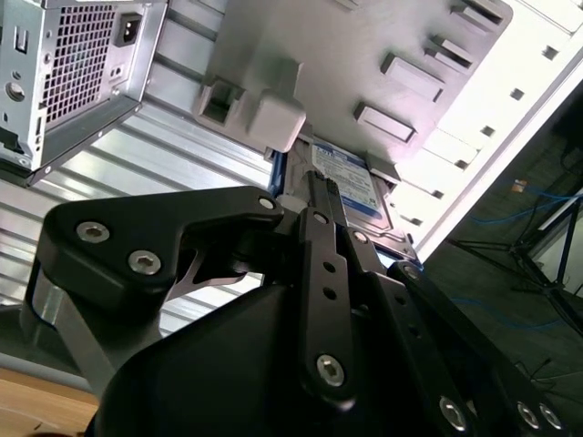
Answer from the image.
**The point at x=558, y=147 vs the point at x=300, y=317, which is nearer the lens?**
point at x=300, y=317

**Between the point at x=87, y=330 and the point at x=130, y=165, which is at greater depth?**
point at x=130, y=165

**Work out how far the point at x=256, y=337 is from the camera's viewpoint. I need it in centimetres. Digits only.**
7.3

